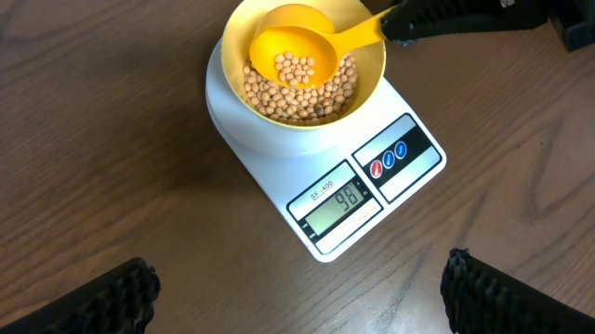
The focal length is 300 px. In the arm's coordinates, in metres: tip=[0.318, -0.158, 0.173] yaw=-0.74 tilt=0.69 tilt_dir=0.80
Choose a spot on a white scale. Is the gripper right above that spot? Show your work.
White scale: pixel (337, 174)
Where the gripper would land: (292, 252)
Gap right in the image ≈ 0.038 m
Gap up in the image ≈ 0.066 m
Image right, in the arm's axes = (cos(yaw), sin(yaw)) = (cos(-0.74), sin(-0.74)) = (0.738, -0.674)
Image up, in the arm's axes = (-sin(yaw), cos(yaw)) = (0.674, 0.738)
Move = gap right × image right + gap up × image up = 0.038 × (0.738, -0.674) + 0.066 × (0.674, 0.738) = (0.073, 0.023) m
Goal = tip + move = (0.318, -0.158) + (0.073, 0.023) = (0.391, -0.135) m
Distance to move = √(0.073² + 0.023²) = 0.077 m
Lined up (within 0.02 m)? 0.077 ≥ 0.02, so no
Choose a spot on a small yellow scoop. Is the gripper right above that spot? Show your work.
Small yellow scoop: pixel (296, 29)
Where the gripper would land: (292, 252)
Gap right in the image ≈ -0.001 m
Gap up in the image ≈ 0.144 m
Image right, in the arm's axes = (cos(yaw), sin(yaw)) = (cos(-0.74), sin(-0.74)) = (0.738, -0.674)
Image up, in the arm's axes = (-sin(yaw), cos(yaw)) = (0.674, 0.738)
Move = gap right × image right + gap up × image up = -0.001 × (0.738, -0.674) + 0.144 × (0.674, 0.738) = (0.096, 0.107) m
Goal = tip + move = (0.318, -0.158) + (0.096, 0.107) = (0.414, -0.051) m
Distance to move = √(0.096² + 0.107²) = 0.144 m
Lined up (within 0.02 m)? 0.144 ≥ 0.02, so no
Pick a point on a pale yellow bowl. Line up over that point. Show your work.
Pale yellow bowl: pixel (238, 27)
Where the gripper would land: (292, 252)
Gap right in the image ≈ -0.044 m
Gap up in the image ≈ 0.164 m
Image right, in the arm's axes = (cos(yaw), sin(yaw)) = (cos(-0.74), sin(-0.74)) = (0.738, -0.674)
Image up, in the arm's axes = (-sin(yaw), cos(yaw)) = (0.674, 0.738)
Move = gap right × image right + gap up × image up = -0.044 × (0.738, -0.674) + 0.164 × (0.674, 0.738) = (0.078, 0.151) m
Goal = tip + move = (0.318, -0.158) + (0.078, 0.151) = (0.396, -0.007) m
Distance to move = √(0.078² + 0.151²) = 0.170 m
Lined up before moving (within 0.02 m)? 0.170 ≥ 0.02, so no
